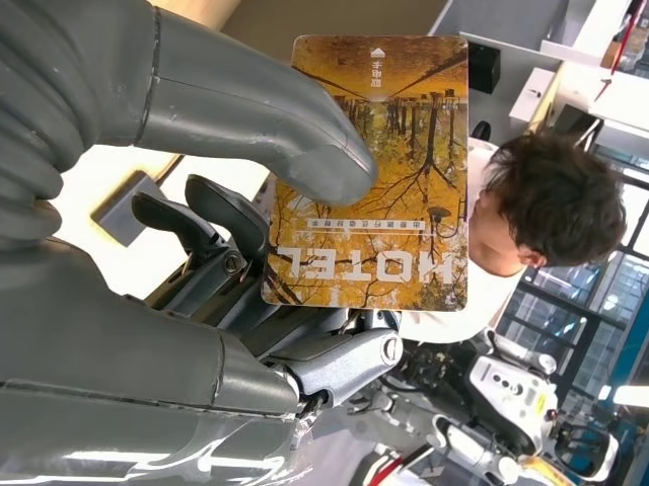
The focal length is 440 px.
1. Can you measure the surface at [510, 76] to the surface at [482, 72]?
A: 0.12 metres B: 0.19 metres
B
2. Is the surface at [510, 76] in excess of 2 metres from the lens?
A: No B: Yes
B
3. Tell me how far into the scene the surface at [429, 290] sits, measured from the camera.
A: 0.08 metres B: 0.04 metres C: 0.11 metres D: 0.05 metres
C
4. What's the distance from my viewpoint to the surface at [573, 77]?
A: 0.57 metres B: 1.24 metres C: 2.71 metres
C
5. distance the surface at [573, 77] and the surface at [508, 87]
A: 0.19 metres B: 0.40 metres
B
